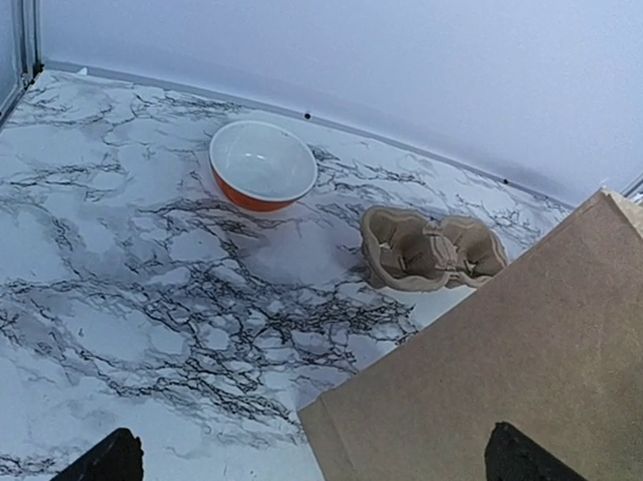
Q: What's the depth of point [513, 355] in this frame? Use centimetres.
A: 14.7
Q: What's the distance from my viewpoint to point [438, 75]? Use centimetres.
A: 56.1
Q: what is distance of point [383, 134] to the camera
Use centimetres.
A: 65.4
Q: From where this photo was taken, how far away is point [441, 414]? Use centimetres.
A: 18.6
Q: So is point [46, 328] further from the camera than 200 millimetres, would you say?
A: yes
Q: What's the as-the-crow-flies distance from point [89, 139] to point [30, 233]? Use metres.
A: 0.142
